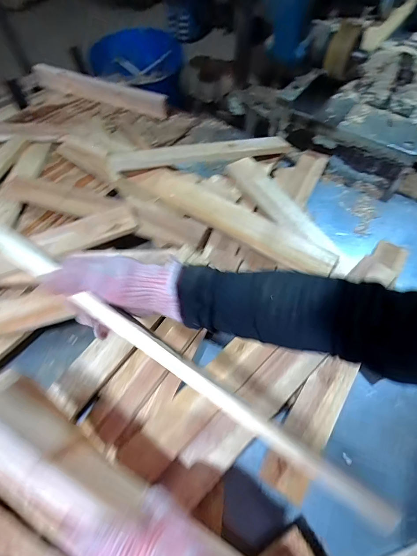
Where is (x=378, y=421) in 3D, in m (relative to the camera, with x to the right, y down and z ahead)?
(0.263, 0.221, 0.483)

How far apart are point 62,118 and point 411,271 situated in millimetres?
992

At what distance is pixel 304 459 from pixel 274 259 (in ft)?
1.08

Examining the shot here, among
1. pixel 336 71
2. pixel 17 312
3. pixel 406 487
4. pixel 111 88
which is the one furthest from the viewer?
pixel 111 88

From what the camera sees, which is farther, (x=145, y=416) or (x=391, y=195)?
(x=391, y=195)

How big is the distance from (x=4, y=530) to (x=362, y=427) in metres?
0.52

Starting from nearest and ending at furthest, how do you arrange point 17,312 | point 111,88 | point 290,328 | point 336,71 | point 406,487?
point 290,328 → point 406,487 → point 17,312 → point 336,71 → point 111,88

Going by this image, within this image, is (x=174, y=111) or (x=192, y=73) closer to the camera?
(x=174, y=111)

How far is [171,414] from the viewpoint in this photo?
457 millimetres

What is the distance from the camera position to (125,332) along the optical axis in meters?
0.31

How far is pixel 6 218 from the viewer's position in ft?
2.28

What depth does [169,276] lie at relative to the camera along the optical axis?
0.32m

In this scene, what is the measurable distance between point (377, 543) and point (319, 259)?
394mm

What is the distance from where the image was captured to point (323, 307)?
29.5cm

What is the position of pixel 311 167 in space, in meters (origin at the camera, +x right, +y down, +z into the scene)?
(0.251, -0.268, 0.760)

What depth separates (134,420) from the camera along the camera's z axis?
45.8cm

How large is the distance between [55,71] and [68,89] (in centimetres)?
5.8

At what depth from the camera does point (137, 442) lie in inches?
16.70

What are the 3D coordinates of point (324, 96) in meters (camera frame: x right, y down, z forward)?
(0.291, -0.455, 0.784)

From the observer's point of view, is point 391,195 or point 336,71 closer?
point 391,195

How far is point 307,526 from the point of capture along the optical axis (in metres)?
0.42

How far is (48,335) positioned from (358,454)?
21.73 inches

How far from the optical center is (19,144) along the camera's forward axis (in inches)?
32.14
